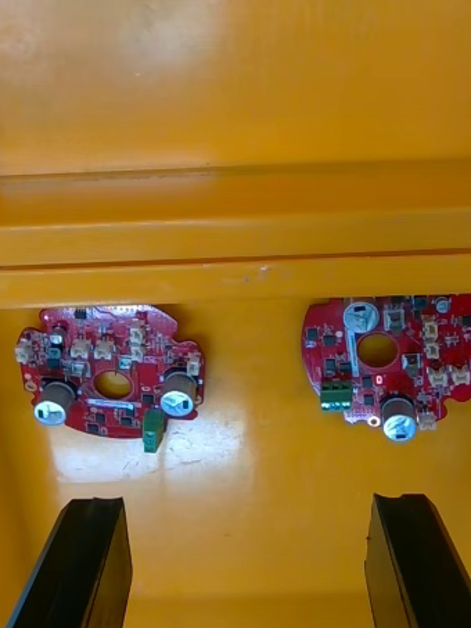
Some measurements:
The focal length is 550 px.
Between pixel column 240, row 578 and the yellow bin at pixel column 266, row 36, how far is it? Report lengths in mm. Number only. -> 307
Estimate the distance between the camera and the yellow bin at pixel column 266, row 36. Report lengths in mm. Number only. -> 215
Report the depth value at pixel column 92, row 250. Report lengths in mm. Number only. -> 191
